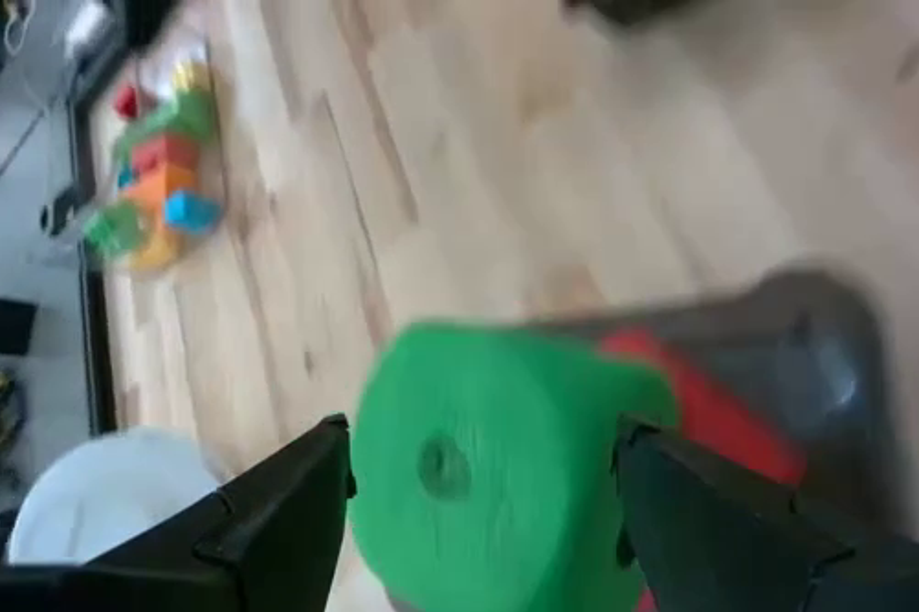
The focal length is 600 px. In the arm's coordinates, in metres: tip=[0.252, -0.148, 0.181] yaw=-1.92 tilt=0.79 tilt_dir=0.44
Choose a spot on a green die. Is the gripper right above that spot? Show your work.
Green die: at (499, 486)
Going straight down, the gripper lands at: (557, 438)
Error right in the picture ≈ -0.016 m
Error up in the picture ≈ -0.011 m
Picture right, in the arm's axes = (cos(yaw), sin(yaw)) = (cos(-1.92), sin(-1.92)) = (-0.342, -0.940)
Picture up, in the arm's axes = (-sin(yaw), cos(yaw)) = (0.940, -0.342)
Move = error right × picture right + error up × picture up = -0.016 × (-0.342, -0.940) + (-0.011) × (0.940, -0.342) = (-0.005, 0.019) m
Target = tip + move = (0.252, -0.148) + (-0.005, 0.019) = (0.247, -0.129) m
Length of the move = √((-0.005)² + 0.019²) = 0.01965 m
Lined up (within 0.02 m)? 0.01965 < 0.02, so yes
